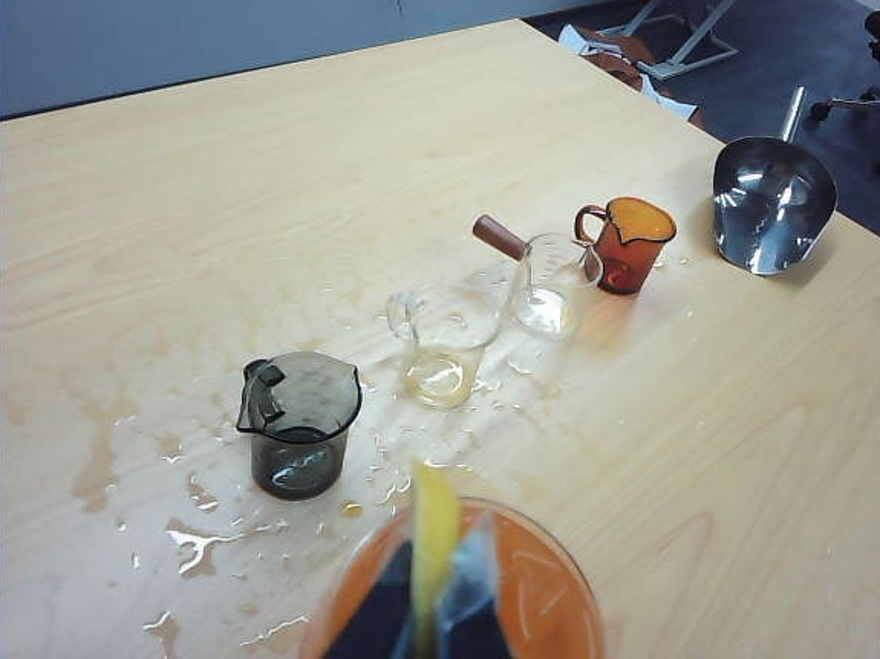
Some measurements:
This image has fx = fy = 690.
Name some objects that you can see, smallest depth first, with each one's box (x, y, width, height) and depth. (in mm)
- amber glass cup: [298, 497, 307, 162], 170 mm
- gray glass measuring cup: [236, 352, 125, 148], 405 mm
- clear glass pitcher: [387, 268, 123, 139], 503 mm
- amber glass cup: [574, 197, 102, 98], 548 mm
- metal scoop: [713, 87, 124, 188], 709 mm

